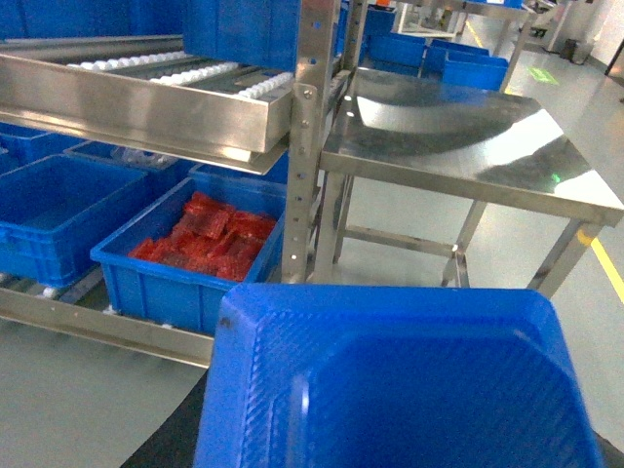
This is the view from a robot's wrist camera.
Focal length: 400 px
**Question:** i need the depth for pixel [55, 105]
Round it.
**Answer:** The depth is 0.56 meters.

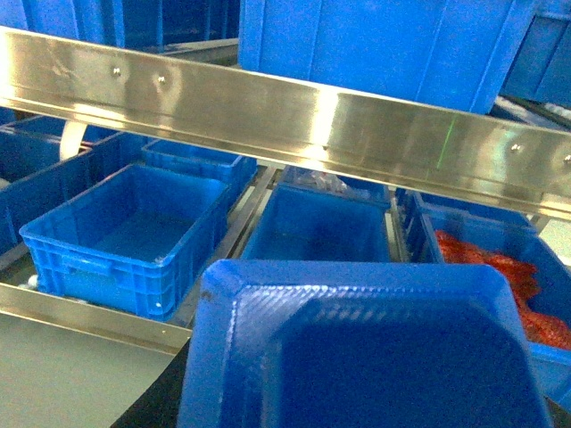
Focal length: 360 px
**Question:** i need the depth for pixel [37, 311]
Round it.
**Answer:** The depth is 0.78 meters.

